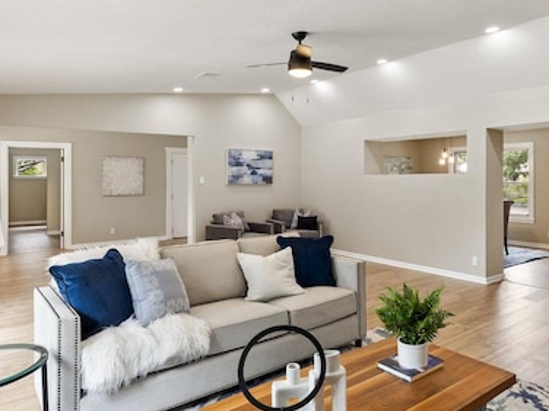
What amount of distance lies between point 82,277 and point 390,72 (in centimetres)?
450

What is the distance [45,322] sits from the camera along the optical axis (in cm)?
250

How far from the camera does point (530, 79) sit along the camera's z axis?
4.54 metres

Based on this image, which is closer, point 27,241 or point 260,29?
point 260,29

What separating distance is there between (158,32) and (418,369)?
10.3 ft

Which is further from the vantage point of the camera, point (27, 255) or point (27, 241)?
point (27, 241)

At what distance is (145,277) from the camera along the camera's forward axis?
2.75 m

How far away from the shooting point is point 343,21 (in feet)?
11.8

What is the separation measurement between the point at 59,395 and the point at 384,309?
1.56 meters

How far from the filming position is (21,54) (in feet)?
13.5

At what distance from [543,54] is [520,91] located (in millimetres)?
713

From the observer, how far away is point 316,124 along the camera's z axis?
26.3ft

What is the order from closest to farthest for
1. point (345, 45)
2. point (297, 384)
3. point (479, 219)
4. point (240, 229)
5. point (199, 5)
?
point (297, 384) < point (199, 5) < point (345, 45) < point (479, 219) < point (240, 229)

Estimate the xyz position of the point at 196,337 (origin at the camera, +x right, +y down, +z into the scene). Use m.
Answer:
(-0.41, 0.70, 2.52)

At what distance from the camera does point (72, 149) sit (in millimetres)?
8664

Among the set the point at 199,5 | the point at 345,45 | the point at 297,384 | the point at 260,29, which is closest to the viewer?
the point at 297,384

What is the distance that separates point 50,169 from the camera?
35.5 feet

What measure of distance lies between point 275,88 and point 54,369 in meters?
5.64

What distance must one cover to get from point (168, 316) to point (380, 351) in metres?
1.19

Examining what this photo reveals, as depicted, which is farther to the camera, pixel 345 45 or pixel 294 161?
pixel 294 161

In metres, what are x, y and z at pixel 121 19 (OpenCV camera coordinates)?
(-1.08, -1.34, 3.30)

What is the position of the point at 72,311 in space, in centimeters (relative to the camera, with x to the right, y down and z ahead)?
(-99, 52, 241)

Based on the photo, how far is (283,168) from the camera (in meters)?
8.31
